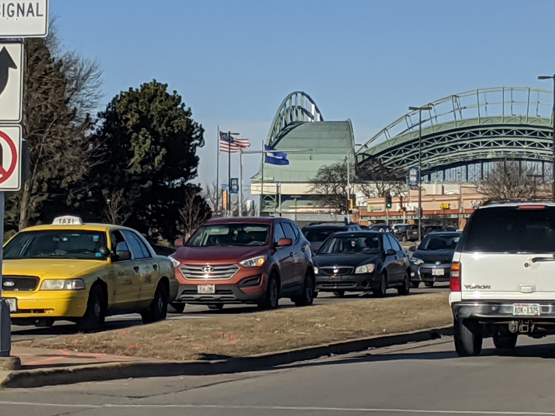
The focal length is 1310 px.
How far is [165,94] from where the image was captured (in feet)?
230

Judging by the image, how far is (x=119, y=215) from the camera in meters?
67.0

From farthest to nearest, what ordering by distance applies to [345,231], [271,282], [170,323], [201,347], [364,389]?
[345,231] > [271,282] > [170,323] > [201,347] > [364,389]

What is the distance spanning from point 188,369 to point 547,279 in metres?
4.55

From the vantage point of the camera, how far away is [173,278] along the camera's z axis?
22.5 m

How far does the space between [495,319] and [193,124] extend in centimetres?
5640

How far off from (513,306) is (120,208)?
52431 mm

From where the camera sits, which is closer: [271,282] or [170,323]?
[170,323]

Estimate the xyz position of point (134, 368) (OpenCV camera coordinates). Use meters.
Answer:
(-1.51, 1.69, 13.86)

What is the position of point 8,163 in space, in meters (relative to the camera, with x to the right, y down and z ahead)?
(-2.62, -0.44, 12.72)

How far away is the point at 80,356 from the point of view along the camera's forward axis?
14.3 meters

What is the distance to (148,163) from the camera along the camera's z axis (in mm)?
68046

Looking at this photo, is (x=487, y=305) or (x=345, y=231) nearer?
(x=487, y=305)

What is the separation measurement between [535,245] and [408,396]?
13.7 ft

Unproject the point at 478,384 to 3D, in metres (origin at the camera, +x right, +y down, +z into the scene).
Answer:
(2.08, 1.83, 13.66)

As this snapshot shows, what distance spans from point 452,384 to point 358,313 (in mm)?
8431

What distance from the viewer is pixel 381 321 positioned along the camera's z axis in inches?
812

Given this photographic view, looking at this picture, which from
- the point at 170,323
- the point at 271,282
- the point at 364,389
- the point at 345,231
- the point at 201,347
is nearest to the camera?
the point at 364,389

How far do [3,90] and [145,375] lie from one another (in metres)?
3.39

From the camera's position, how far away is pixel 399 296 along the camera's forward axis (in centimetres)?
2950

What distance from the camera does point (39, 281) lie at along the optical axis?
18425 mm

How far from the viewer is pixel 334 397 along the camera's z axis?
12.5m

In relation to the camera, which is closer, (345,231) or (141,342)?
(141,342)
